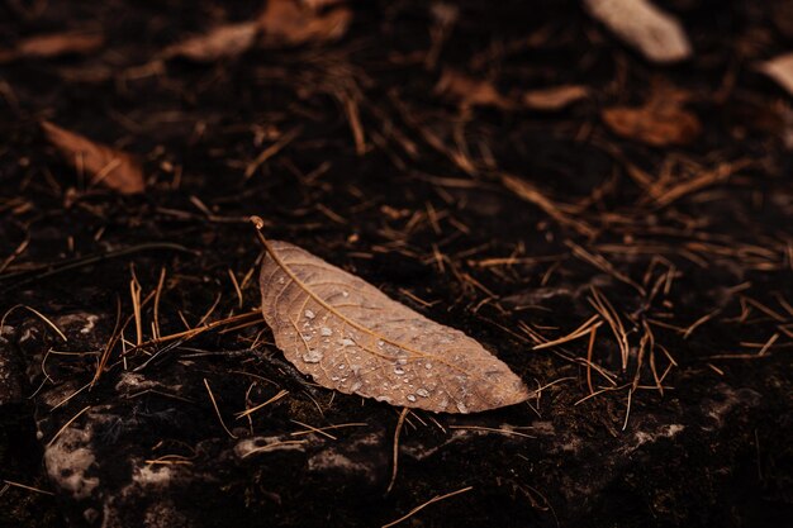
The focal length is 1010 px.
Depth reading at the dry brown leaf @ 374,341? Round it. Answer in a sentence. In camera coordinates, the dry brown leaf @ 374,341 has a depth of 30 centimetres.
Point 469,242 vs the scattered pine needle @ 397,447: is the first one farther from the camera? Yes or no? yes
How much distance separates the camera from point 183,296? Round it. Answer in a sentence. The depth of point 183,296 is 33 centimetres.
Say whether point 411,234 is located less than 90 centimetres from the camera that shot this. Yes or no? yes
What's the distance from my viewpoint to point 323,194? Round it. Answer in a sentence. In camera coordinates, point 323,194 has a depth of 39 centimetres.
